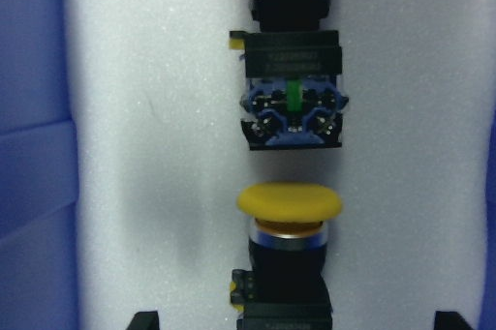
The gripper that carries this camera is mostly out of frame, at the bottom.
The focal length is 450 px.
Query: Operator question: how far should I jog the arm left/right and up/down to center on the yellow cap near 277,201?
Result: 8 mm left; 42 mm up.
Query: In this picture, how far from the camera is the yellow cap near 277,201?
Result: 162 mm.
